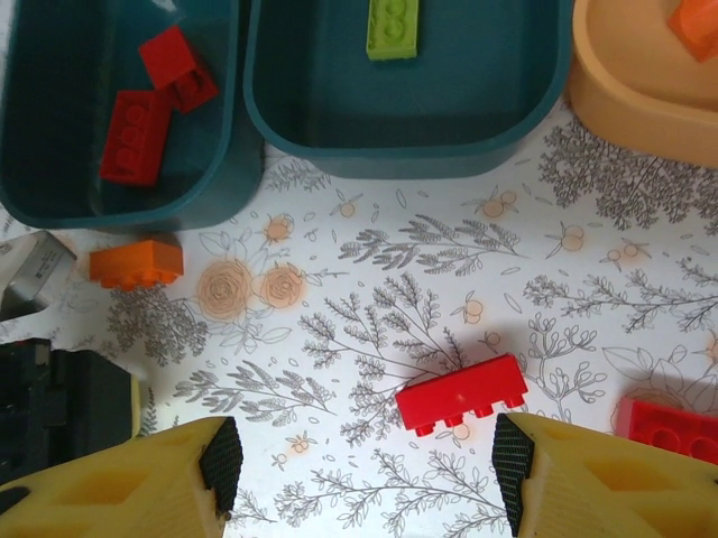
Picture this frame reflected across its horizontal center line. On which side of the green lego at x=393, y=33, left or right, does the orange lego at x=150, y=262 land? Left
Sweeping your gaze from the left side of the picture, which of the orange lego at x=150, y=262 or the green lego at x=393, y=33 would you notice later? The green lego
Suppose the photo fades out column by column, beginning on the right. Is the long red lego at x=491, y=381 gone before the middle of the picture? Yes
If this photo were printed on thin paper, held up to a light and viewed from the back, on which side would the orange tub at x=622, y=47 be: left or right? Left
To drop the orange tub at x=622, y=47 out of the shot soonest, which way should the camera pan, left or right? Left
